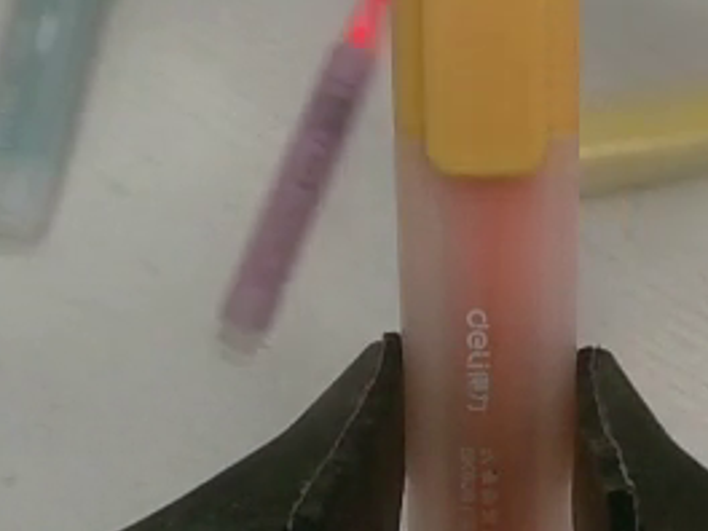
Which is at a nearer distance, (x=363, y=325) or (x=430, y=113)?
(x=430, y=113)

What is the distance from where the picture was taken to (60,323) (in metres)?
0.286

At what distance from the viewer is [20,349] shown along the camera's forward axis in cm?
28.7

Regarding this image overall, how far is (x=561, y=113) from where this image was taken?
125 mm

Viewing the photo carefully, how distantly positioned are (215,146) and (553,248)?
16.8 cm

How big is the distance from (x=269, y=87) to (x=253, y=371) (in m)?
0.075

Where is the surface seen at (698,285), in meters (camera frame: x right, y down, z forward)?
(0.083, 0.005, 0.245)

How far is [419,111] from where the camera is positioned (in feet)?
0.416

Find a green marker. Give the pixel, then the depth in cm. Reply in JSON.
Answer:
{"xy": [36, 92], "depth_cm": 29.3}

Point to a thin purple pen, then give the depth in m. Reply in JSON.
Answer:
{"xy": [301, 162], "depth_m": 0.269}

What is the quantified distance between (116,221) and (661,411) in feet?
0.487

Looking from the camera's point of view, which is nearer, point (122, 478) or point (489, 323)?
point (489, 323)

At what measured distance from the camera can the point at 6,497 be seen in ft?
0.918

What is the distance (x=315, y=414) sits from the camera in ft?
0.388

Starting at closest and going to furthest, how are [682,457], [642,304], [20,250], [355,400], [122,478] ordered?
[682,457] → [355,400] → [642,304] → [122,478] → [20,250]

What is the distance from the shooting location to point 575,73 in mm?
127

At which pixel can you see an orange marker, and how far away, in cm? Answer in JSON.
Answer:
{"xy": [484, 54], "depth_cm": 12.3}

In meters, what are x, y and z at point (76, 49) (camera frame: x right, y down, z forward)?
(-0.072, -0.057, 0.294)

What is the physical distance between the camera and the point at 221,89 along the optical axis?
0.947ft

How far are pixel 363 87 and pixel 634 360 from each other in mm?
99
